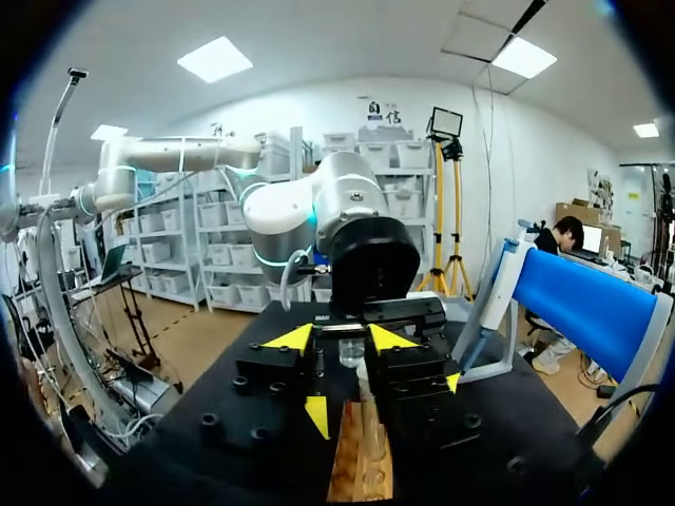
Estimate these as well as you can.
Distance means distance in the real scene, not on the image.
Q: Compute the norm of the vector from the spot at pixel (412,67) to the spot at pixel (328,128). A rough figure will do.
A: 1.2m
Q: Determine the distance from the spot at pixel (502,224) to the spot at pixel (402,65). A rough figure will do.
A: 2.1m
Q: How far does the spot at pixel (317,306) lie from the point of view of this shot? A rough figure will do.
A: 0.7m
Q: What's the distance from my viewpoint to the spot at pixel (412,67)? A rough figure will do.
A: 1.8m
Q: Tell me the distance from the viewpoint to the spot at pixel (328,128). A rough figure will do.
A: 2.2m
Q: Find the distance between the spot at pixel (502,224) and the camera. A rough figure will do.
A: 2.1m
Q: Are the camera and the spot at pixel (402,65) separated by more than 3.8m? (yes/no)
A: no
